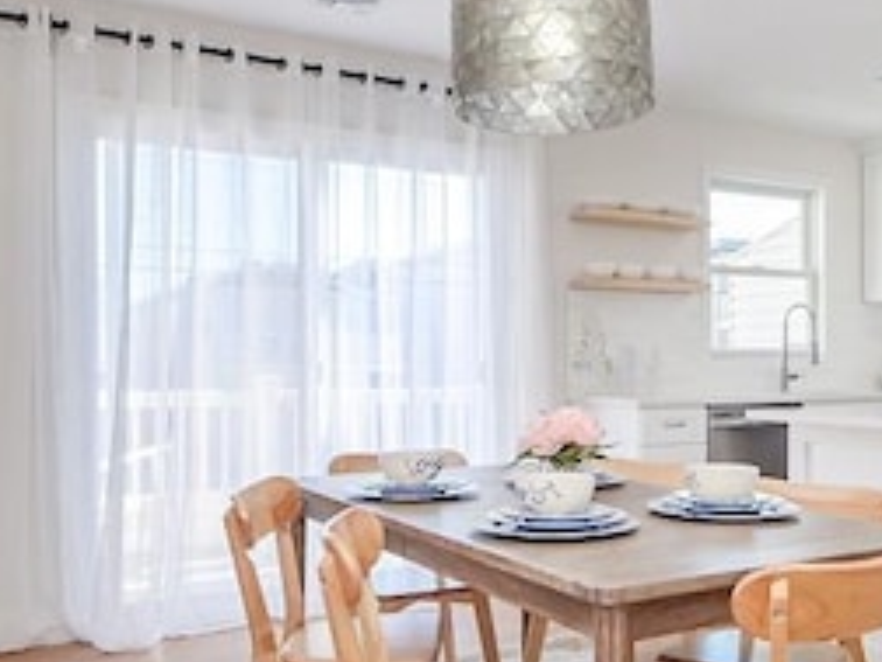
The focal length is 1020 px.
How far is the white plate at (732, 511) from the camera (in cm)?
218.9
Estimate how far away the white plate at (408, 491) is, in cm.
252.7
